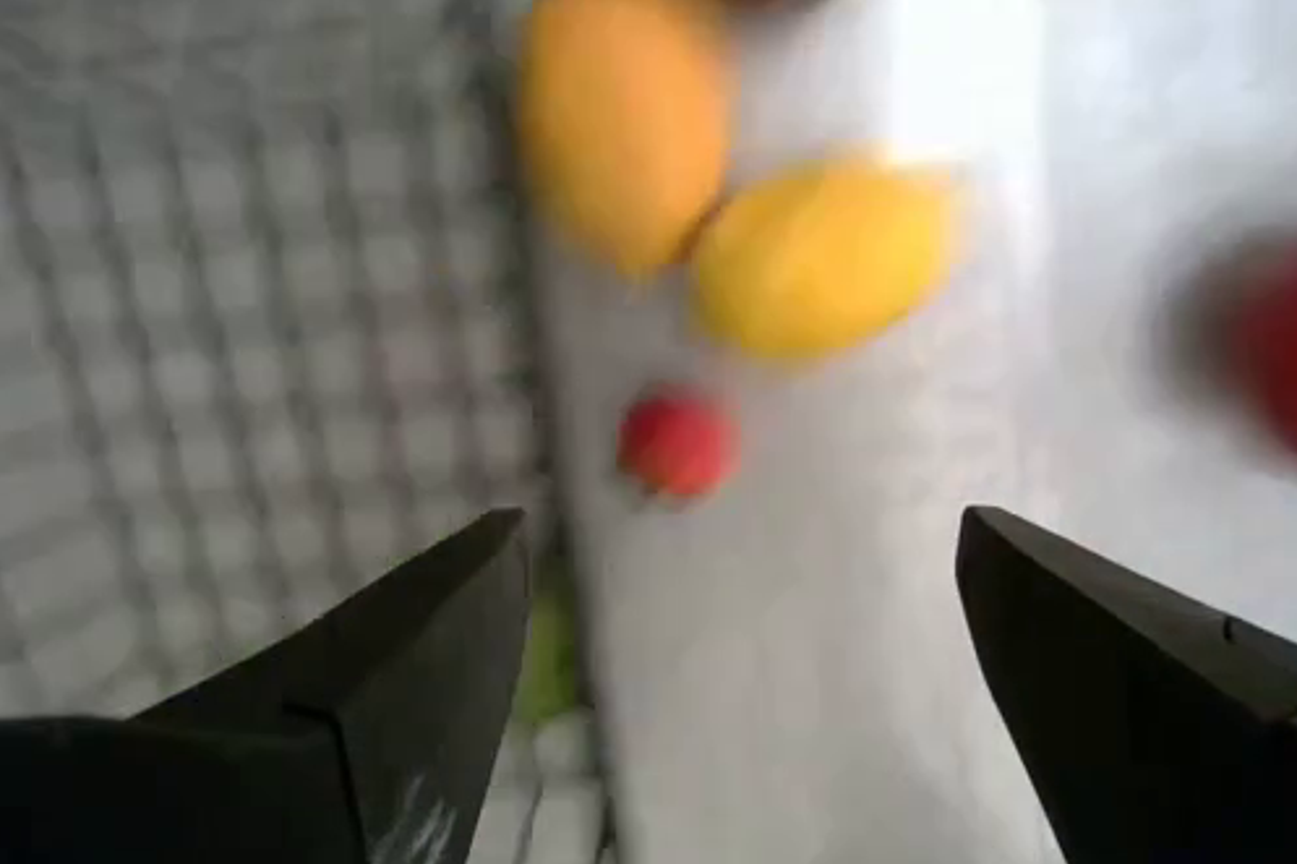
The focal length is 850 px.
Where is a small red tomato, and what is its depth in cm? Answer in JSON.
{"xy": [677, 442], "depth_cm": 23.2}
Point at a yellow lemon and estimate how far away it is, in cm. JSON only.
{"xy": [823, 254], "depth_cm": 20.3}
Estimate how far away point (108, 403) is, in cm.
27.3
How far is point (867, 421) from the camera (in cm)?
26.0
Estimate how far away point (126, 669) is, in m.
0.302
